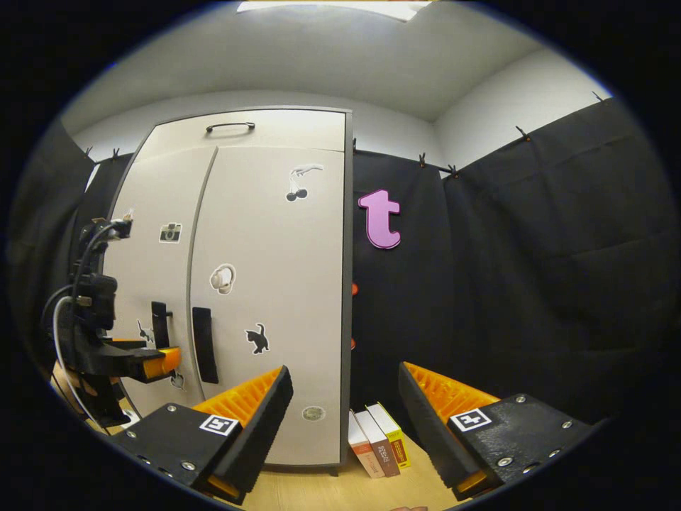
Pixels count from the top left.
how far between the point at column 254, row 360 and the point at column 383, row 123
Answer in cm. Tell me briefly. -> Roughly 220.2 centimetres.
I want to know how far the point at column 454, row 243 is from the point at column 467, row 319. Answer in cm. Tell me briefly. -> Around 41.0 centimetres.
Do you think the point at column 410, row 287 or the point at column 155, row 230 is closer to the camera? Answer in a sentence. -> That would be the point at column 155, row 230.
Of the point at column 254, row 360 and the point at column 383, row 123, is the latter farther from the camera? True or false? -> true
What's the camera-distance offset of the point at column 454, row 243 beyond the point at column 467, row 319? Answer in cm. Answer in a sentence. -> The point at column 454, row 243 is farther by 14.7 centimetres.
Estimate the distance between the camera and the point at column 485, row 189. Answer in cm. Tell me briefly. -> Around 85.3 centimetres.
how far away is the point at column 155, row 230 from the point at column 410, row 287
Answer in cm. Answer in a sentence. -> The distance is about 86.9 centimetres.
